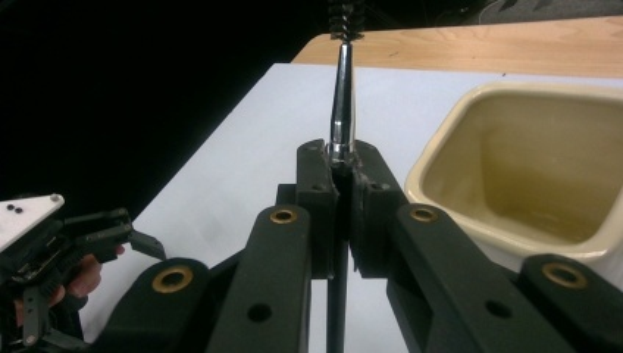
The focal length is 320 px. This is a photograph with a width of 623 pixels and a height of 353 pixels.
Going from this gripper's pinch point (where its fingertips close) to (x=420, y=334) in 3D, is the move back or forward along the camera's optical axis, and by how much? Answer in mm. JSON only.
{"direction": "back", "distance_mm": 43}

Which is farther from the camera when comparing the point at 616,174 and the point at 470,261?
the point at 616,174

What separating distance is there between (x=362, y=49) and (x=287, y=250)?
492 millimetres

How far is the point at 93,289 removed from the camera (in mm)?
332

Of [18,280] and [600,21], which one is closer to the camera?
[18,280]

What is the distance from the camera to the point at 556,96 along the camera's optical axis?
14.2 centimetres

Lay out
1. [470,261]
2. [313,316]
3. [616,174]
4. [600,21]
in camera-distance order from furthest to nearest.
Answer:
[600,21]
[313,316]
[616,174]
[470,261]

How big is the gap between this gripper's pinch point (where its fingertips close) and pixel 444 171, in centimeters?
8.8

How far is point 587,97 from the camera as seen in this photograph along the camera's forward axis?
0.13 metres

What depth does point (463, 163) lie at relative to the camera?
7.38 inches

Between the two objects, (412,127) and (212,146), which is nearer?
(412,127)

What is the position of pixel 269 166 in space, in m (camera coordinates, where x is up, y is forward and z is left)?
(0.012, 0.409, 0.053)

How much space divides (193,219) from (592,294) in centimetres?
42.9

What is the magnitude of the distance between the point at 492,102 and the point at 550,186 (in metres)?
0.07

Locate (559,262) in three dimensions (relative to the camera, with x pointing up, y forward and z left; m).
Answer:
(-0.017, 0.063, -0.049)

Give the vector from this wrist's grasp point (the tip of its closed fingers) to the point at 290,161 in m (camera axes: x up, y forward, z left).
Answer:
(0.025, 0.283, 0.034)

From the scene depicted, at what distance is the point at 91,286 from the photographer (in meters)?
0.33

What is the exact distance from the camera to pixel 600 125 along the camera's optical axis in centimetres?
13.9

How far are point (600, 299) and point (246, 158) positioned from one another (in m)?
0.42

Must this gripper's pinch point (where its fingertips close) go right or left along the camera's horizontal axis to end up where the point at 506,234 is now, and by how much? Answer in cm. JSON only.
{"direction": "right", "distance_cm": 6.4}

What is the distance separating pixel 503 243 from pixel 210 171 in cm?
42.5

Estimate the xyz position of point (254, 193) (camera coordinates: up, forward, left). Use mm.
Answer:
(-21, 394, 69)

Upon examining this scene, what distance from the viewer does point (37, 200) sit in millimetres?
262

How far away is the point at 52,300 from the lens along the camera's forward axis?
0.27 m

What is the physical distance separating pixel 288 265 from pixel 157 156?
3.125 ft

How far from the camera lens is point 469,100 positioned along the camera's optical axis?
6.48 inches

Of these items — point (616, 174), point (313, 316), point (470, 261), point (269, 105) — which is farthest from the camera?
point (269, 105)
